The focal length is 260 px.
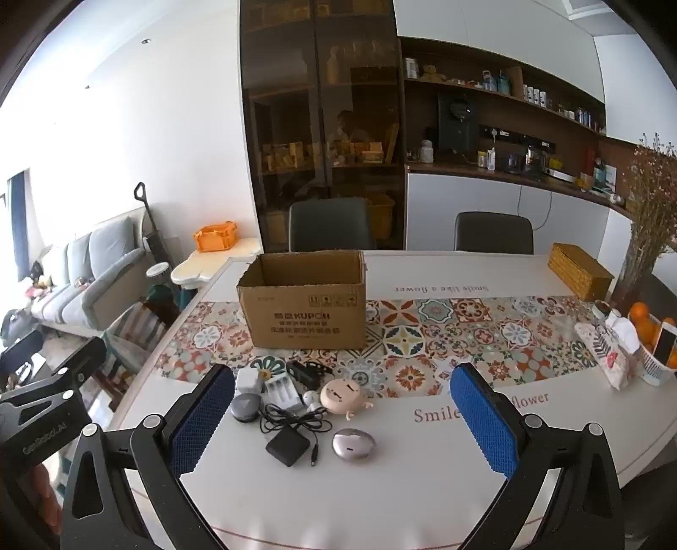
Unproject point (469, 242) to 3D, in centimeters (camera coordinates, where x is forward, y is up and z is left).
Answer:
(88.3, 18.5, -47.6)

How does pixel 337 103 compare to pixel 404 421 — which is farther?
pixel 337 103

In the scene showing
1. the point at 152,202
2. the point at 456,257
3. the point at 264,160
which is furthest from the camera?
the point at 152,202

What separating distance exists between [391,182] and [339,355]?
1.220m

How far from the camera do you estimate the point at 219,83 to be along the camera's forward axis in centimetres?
125.1

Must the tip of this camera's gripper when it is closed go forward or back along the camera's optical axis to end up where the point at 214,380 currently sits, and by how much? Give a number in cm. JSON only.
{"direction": "back", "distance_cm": 4.0}

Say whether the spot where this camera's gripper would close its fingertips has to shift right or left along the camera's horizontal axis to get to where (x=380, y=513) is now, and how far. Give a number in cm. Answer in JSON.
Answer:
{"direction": "right", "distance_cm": 4.8}

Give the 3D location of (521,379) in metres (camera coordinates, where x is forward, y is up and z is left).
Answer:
(0.402, -0.171, -0.349)

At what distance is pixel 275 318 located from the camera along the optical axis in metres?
0.473

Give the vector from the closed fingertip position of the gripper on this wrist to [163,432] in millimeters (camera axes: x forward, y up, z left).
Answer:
(-70, -8, 58)

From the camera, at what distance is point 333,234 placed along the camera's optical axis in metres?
1.184

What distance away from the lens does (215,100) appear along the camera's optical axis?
52.05 inches

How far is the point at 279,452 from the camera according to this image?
312 mm

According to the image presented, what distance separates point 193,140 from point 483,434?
217.1cm

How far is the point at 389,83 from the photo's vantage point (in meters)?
1.011

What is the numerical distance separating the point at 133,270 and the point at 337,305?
6.786 ft

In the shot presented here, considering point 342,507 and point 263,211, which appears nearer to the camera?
point 342,507

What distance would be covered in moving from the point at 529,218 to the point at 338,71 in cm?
132.3

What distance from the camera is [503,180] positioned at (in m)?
1.102

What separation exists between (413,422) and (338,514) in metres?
0.187

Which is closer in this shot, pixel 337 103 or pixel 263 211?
pixel 337 103

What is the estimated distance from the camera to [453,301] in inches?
25.04

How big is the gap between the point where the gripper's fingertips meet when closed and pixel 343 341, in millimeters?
372

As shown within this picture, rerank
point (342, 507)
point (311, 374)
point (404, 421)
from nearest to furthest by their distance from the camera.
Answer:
point (342, 507)
point (404, 421)
point (311, 374)

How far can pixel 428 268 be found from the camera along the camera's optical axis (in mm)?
791

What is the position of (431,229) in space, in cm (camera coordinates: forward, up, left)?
(129.2, 32.6, -46.9)

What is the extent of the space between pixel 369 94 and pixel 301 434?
1.486 meters
